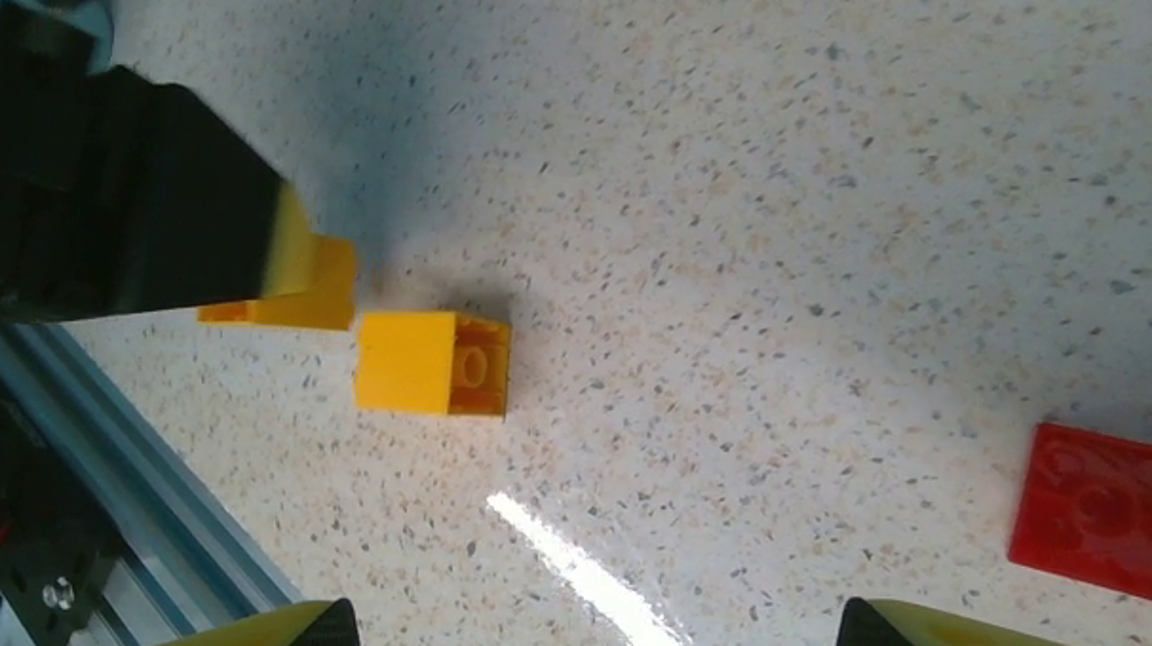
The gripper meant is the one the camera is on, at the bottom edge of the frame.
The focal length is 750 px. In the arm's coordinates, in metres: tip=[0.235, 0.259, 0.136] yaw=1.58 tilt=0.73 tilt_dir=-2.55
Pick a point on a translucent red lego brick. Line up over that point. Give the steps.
Translucent red lego brick: pixel (1105, 513)
Spot straight below the gripper: (798, 537)
Offset right in the image ≈ 0.069 m
Offset up in the image ≈ 0.009 m
Image right, in the arm's axes = (cos(yaw), sin(yaw)) = (cos(1.58), sin(1.58)) = (-0.009, 1.000)
Image up, in the arm's axes = (-sin(yaw), cos(yaw)) = (-1.000, -0.009)
Move = offset right · image right + offset up · image up = 0.069 · (-0.009, 1.000) + 0.009 · (-1.000, -0.009) = (-0.010, 0.069) m
Goal = tip + move = (0.235, 0.259) + (-0.010, 0.069) = (0.225, 0.328) m
Distance to move = √((-0.010)² + 0.069²) = 0.070 m
Lined up before moving (within 0.02 m)? 0.070 ≥ 0.02, so no
